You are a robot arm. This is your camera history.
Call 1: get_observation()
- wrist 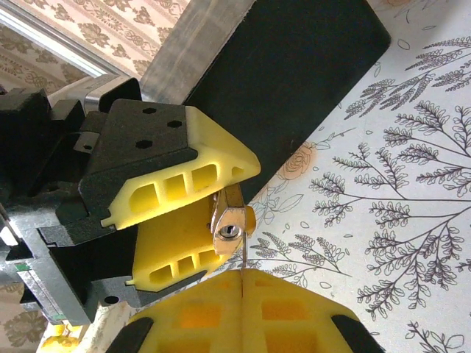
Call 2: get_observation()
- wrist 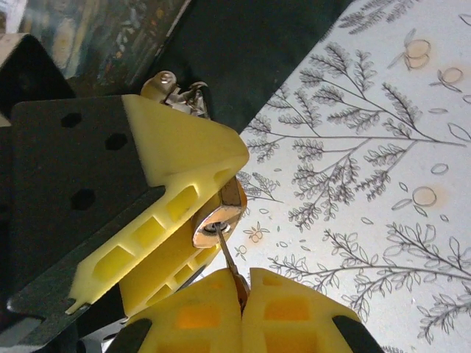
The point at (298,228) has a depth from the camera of 167 mm.
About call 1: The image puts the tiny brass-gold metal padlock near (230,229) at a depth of 121 mm.
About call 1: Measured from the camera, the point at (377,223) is 137 mm away.
